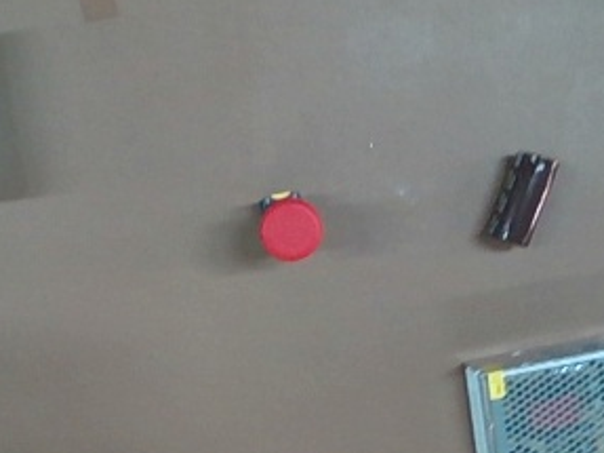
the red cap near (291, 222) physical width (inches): 1.5
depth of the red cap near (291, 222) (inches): 19.7
